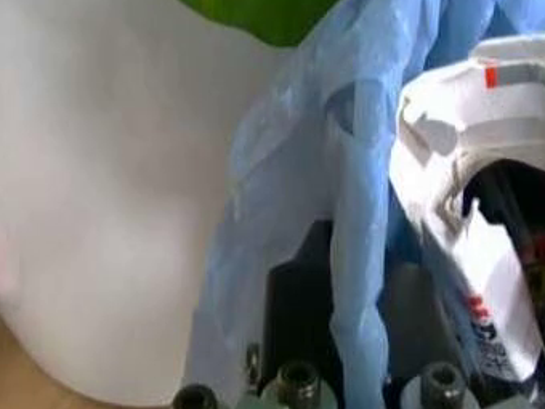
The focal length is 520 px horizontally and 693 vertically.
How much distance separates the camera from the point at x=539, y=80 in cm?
12.6
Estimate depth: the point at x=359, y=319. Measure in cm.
9.6
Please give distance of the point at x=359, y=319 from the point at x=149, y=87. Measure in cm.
17.4
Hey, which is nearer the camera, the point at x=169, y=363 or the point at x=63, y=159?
point at x=63, y=159
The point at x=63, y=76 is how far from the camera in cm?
23.5
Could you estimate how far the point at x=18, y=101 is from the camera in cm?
24.6
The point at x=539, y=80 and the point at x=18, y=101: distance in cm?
21.8
